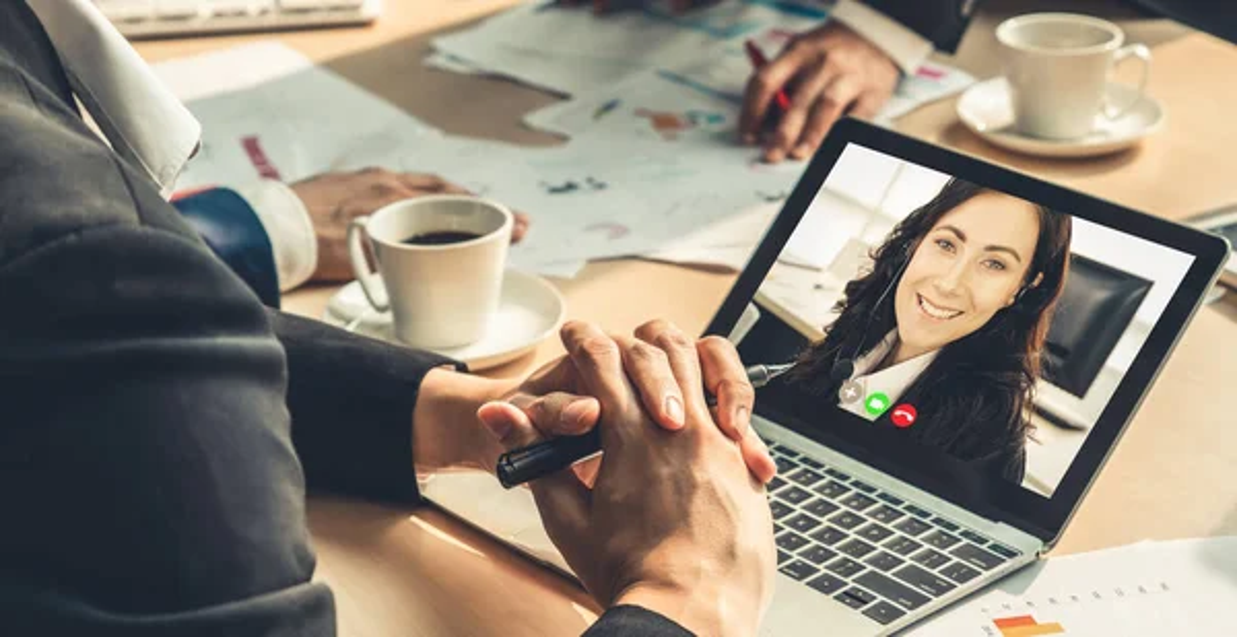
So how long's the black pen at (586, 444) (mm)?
147 millimeters.

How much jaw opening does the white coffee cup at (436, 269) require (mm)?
84 millimeters.

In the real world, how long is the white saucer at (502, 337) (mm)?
137 millimeters.

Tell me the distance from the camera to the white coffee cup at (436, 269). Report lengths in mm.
1212 millimeters.

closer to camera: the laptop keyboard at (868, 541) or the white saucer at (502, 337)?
The laptop keyboard.

